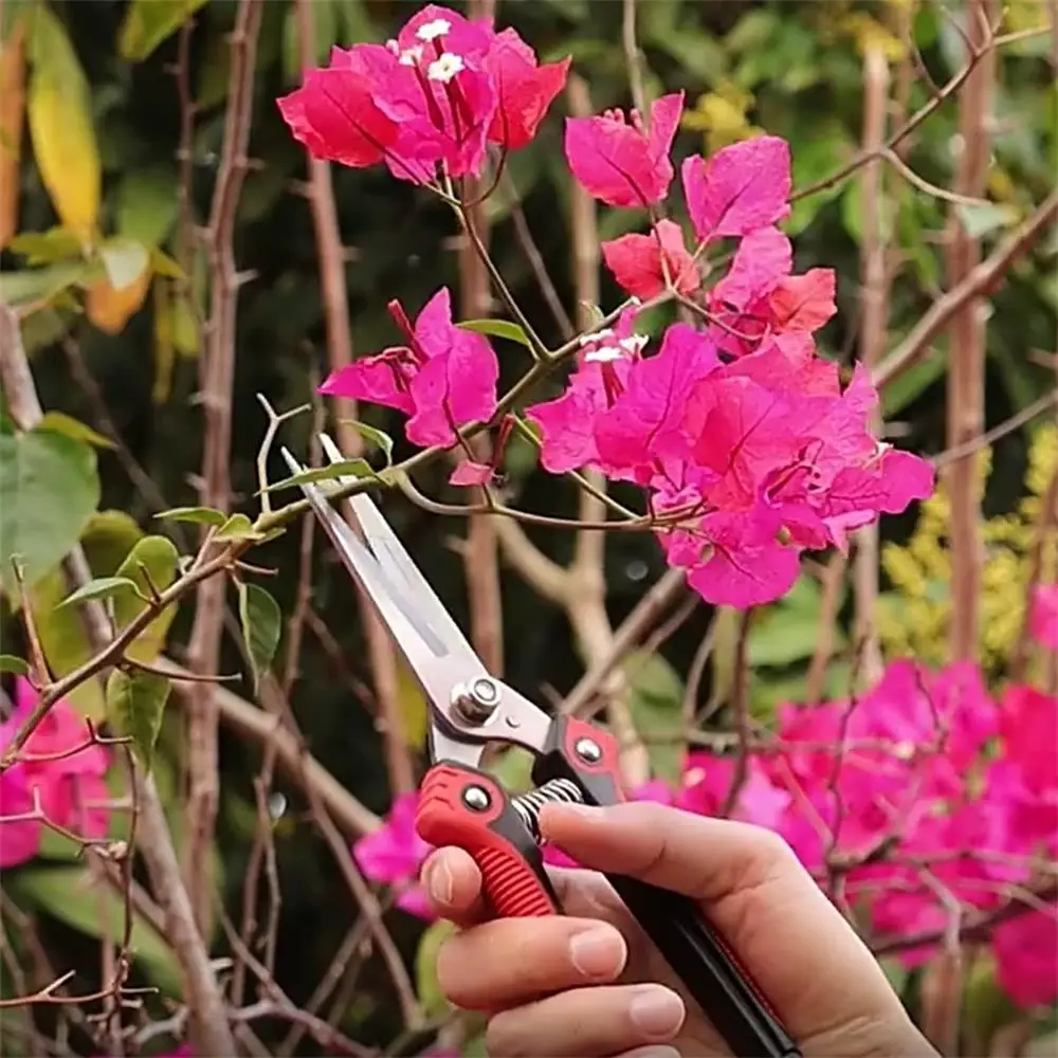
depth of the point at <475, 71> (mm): 490
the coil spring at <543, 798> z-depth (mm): 548
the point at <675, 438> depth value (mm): 482
